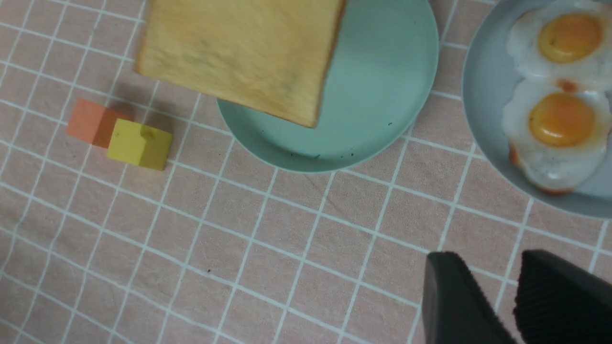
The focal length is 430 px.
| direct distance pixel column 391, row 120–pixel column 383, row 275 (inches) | 4.7 |
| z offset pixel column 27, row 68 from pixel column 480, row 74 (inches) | 5.8 |
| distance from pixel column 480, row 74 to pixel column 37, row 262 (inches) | 17.2 |
